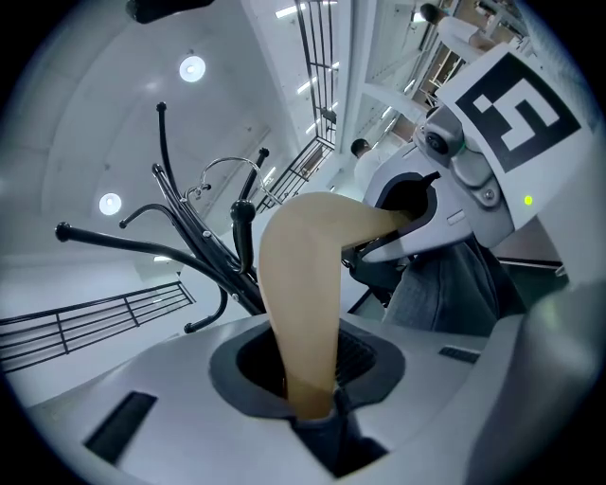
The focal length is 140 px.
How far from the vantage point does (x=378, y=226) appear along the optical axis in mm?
105

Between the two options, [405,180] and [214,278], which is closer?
[405,180]

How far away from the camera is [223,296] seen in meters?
0.198

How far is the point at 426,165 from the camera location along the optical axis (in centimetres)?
8.2

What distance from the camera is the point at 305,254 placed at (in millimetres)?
92

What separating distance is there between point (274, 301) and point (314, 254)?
0.128 ft

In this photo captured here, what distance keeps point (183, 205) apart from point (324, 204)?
25.4cm

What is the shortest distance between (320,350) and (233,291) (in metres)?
0.153

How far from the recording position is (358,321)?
8.2 cm

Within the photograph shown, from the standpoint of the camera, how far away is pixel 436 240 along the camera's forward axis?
8.3 cm

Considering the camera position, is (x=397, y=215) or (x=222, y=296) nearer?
(x=397, y=215)

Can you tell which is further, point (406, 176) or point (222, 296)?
point (222, 296)

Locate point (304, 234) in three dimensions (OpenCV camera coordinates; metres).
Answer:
(0.001, -0.005, 0.096)

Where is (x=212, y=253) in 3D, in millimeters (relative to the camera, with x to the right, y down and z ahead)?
(-137, 17, 195)

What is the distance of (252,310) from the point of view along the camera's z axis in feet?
0.585

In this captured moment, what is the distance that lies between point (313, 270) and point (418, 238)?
0.086 metres

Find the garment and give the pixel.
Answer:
(445, 284)

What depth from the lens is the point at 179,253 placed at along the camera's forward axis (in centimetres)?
15.8
